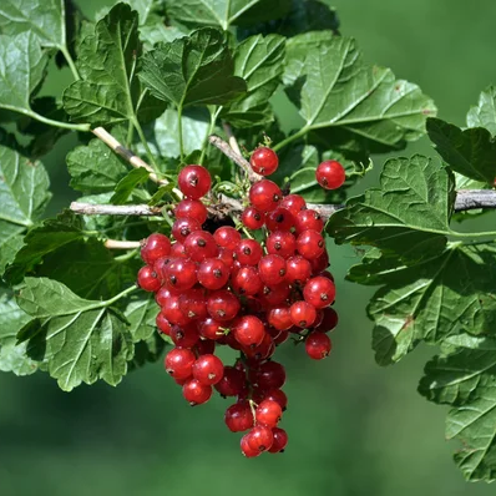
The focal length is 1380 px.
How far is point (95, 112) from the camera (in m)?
0.426
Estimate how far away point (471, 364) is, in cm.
45.0
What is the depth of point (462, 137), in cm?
39.0
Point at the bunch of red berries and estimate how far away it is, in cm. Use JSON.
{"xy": [242, 297], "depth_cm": 39.7}
